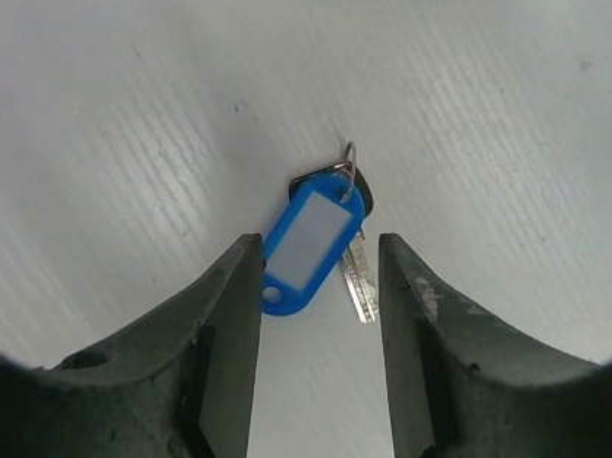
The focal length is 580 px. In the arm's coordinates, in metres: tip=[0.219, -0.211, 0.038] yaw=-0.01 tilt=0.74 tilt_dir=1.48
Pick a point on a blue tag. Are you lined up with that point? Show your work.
Blue tag: at (323, 216)
Spot straight below the gripper: (314, 230)
Error right in the picture ≈ 0.003 m
Error up in the picture ≈ 0.004 m
Picture right, in the arm's axes = (cos(yaw), sin(yaw)) = (cos(-0.01), sin(-0.01)) = (1.000, -0.010)
Picture up, in the arm's axes = (-sin(yaw), cos(yaw)) = (0.010, 1.000)
Move = error right × picture right + error up × picture up = 0.003 × (1.000, -0.010) + 0.004 × (0.010, 1.000) = (0.003, 0.004) m
New position = tip + move = (0.219, -0.211) + (0.003, 0.004) = (0.222, -0.207) m
Distance to move = √(0.003² + 0.004²) = 0.005 m
Lined up (within 0.02 m)? 0.005 < 0.02, so yes
